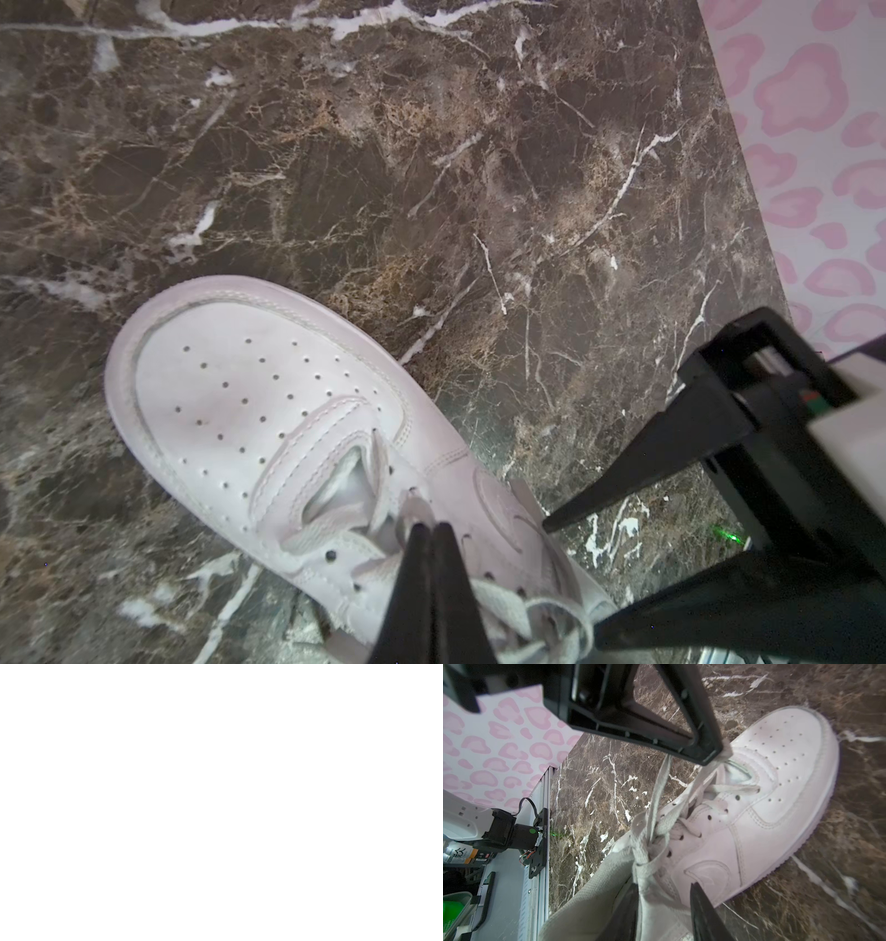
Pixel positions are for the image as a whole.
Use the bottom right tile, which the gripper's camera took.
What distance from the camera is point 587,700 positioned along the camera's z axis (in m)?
0.074

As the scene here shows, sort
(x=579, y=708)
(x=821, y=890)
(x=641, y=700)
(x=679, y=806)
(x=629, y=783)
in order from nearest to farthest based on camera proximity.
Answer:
1. (x=579, y=708)
2. (x=679, y=806)
3. (x=821, y=890)
4. (x=629, y=783)
5. (x=641, y=700)

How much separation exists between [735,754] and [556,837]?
0.470 m

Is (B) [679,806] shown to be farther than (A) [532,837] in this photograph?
No

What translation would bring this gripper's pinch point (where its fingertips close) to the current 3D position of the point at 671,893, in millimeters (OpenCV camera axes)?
(6, 5, 8)

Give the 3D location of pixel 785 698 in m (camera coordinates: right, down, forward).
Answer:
(0.145, -0.117, 0.186)

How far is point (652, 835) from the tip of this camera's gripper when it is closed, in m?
0.032

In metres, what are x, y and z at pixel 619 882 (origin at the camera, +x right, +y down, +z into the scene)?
(-0.040, 0.067, 0.139)

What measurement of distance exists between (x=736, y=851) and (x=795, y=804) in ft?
0.173

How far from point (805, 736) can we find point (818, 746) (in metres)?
0.012

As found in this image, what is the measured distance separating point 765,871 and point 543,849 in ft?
1.676

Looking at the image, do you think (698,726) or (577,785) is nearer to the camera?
(698,726)

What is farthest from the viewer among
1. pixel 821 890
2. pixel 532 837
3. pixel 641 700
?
pixel 532 837

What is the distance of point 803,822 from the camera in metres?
0.117

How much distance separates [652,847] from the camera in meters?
0.096

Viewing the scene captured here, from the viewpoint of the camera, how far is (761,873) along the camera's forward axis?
0.124m

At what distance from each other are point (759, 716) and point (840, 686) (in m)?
0.070

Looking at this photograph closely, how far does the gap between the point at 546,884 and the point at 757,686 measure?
1.807 feet

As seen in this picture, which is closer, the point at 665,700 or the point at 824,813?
the point at 824,813

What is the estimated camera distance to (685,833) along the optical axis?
11.1cm

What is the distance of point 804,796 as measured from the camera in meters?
0.113

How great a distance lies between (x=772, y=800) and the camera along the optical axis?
0.114m

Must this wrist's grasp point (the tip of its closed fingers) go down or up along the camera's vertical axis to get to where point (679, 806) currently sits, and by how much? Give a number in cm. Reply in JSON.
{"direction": "up", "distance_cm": 4.8}

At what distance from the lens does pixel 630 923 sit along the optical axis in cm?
7.4

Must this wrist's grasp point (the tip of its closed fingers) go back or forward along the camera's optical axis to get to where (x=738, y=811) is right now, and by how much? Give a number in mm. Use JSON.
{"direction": "forward", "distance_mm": 22}

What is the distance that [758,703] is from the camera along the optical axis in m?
0.204

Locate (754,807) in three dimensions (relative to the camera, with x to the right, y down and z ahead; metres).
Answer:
(0.067, 0.003, 0.116)
